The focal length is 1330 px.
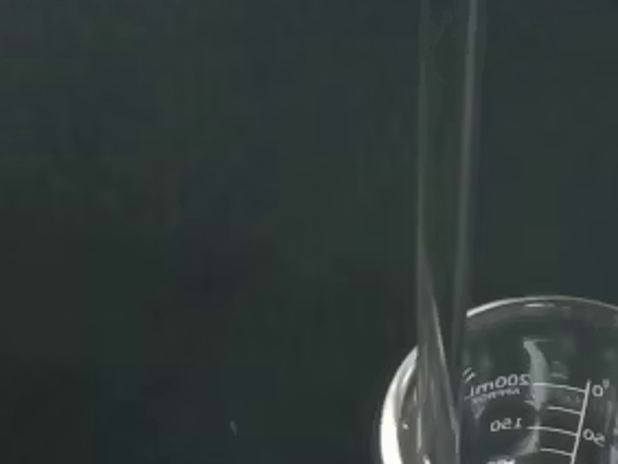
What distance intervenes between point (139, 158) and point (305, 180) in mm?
57

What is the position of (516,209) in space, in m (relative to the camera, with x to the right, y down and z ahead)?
(0.065, -0.007, 0.423)

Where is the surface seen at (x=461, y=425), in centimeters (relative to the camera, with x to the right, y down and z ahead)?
(3.3, 4.2, 28.7)

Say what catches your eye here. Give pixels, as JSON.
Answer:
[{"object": "glass rod", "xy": [454, 112]}]

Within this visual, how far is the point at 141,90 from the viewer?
18.45 inches

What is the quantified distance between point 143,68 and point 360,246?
115 millimetres

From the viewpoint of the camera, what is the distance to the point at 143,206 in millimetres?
431

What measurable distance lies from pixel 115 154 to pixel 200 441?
121mm

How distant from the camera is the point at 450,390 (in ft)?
0.901

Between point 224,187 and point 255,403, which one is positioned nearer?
point 255,403

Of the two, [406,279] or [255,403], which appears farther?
[406,279]

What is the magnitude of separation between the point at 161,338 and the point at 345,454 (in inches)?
2.70

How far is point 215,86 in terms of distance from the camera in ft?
1.537

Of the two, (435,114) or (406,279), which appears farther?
(435,114)

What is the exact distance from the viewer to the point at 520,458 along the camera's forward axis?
304 mm

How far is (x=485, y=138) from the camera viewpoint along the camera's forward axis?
0.444 metres

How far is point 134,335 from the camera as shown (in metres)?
0.395

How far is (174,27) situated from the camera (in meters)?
0.492
